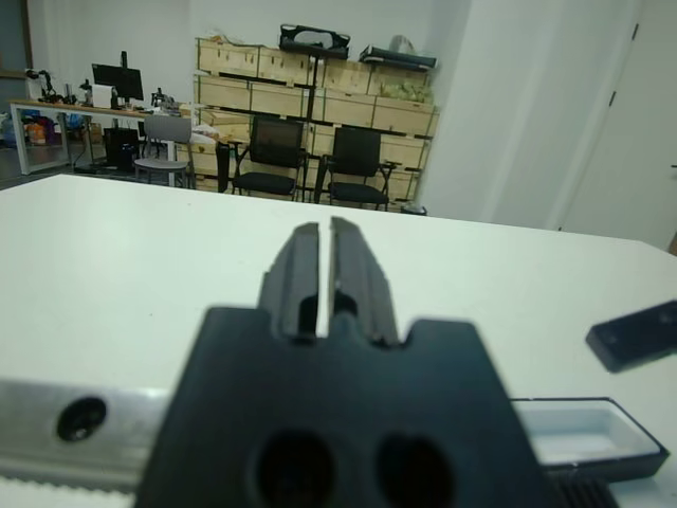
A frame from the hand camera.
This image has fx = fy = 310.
Which sits in front relative to the camera, the spot at x=625, y=106 or the spot at x=52, y=52?
the spot at x=625, y=106
Report the depth value at the spot at x=101, y=314. A rough figure will do. Say it as you would aloud.
twenty-six centimetres
Is the spot at x=224, y=159 nearer to the point the photo was taken from than the spot at x=556, y=380? Reply YES or NO.
NO
the spot at x=555, y=200 further than 400 centimetres from cam
Reply YES or NO.
NO
Can you tell how far the spot at x=83, y=16 is from the camera? A rough figure will do. Say it as you would aloud.
three hundred forty-eight centimetres
dist the spot at x=224, y=159 to the spot at x=83, y=16? A rough figure will do. Say it as you would aloud.
three hundred thirteen centimetres
